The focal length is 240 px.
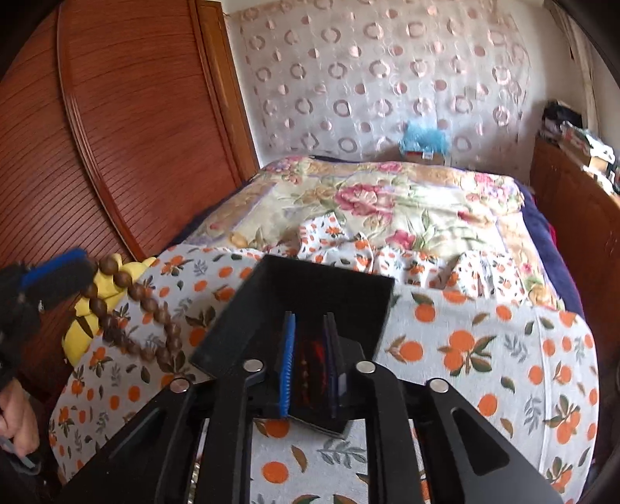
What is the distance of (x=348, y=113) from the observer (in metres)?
1.597

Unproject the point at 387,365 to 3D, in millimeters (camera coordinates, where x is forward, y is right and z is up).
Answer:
(186, 68, -90)

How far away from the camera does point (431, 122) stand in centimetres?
140.6

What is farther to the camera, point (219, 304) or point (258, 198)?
point (258, 198)

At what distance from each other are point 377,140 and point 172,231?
1.605 m

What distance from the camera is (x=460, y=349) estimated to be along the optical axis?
0.581ft

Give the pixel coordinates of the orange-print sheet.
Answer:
(484,349)

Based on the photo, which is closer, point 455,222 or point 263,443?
point 263,443

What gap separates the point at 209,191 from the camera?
106.4 cm

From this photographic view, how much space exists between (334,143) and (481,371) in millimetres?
1995

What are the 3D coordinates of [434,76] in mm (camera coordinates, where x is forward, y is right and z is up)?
(1135, 901, 1321)

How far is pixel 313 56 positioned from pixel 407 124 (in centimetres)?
89.9

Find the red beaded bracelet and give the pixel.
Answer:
(310, 357)

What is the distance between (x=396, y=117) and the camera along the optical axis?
4.895ft

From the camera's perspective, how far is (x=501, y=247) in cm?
60.7

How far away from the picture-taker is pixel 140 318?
27.4cm

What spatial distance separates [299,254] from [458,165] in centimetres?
162.8

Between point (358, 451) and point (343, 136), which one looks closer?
point (358, 451)

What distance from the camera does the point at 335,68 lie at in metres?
1.356

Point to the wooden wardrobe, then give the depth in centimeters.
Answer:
(136,116), 59.4 centimeters

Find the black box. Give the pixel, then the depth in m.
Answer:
(295, 279), 0.230 m
